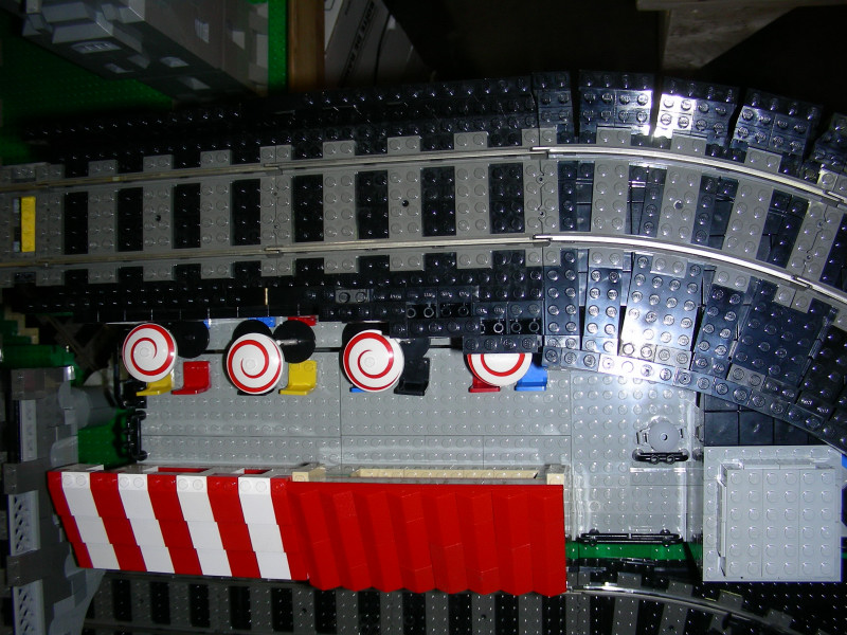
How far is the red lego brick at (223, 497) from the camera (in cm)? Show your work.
Edges: (221, 476), (228, 523)
True span ≈ 2.3 cm
Apparent span = √((228 − 221)² + (523 − 476)²) = 48 px
Focal length ≈ 930 px
Depth = focal length × true span / apparent span = 930 × 2.3 / 48 = 44.6 cm
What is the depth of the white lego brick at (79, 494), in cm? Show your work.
Edges: (75, 471), (84, 516)
True span ≈ 2.3 cm
Apparent span = √((84 − 75)² + (516 − 471)²) = 46 px
Depth = focal length × true span / apparent span = 930 × 2.3 / 46 = 46.5 cm
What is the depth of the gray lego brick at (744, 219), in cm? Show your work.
Edges: (756, 182), (737, 255)
True span ≈ 3.3 cm
Apparent span = √((756 − 737)² + (255 − 182)²) = 75 px
Depth = focal length × true span / apparent span = 930 × 3.3 / 75 = 40.9 cm
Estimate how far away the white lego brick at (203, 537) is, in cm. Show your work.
Edges: (186, 521), (224, 549)
True span ≈ 2.3 cm
Apparent span = √((224 − 186)² + (549 − 521)²) = 47 px
Depth = focal length × true span / apparent span = 930 × 2.3 / 47 = 45.5 cm
